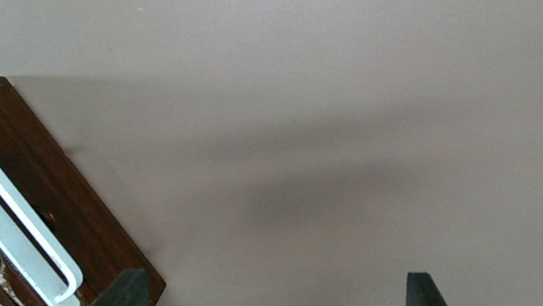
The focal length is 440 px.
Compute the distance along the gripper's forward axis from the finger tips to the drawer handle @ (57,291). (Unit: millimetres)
Roughly 257 millimetres
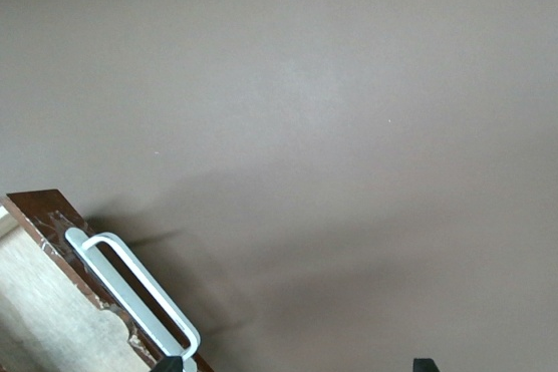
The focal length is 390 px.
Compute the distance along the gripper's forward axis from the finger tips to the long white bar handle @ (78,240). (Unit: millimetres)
Roughly 258 millimetres
